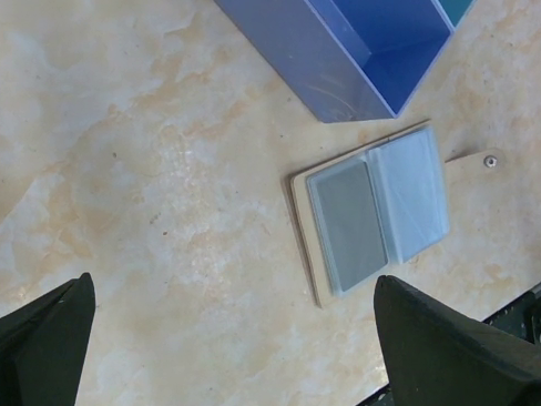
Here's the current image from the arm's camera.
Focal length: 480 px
> Camera-to-point at (x=71, y=203) range (cm)?
Depth: 26.1 centimeters.
> Tell me how far into the scene the point at (x=524, y=373) sits, measured from the camera. I need it in cm.
Around 7.8 centimeters.
> Estimate the camera's range to the point at (x=79, y=124). I need it in cm.
Roughly 26.2 centimeters from the viewpoint.
> The point at (x=436, y=225) or the point at (x=93, y=109), which one's closer?
The point at (x=93, y=109) is nearer.
> Which is farther from the spot the photo was taken from, the point at (x=414, y=224) or the point at (x=324, y=7)?
The more distant is the point at (x=414, y=224).
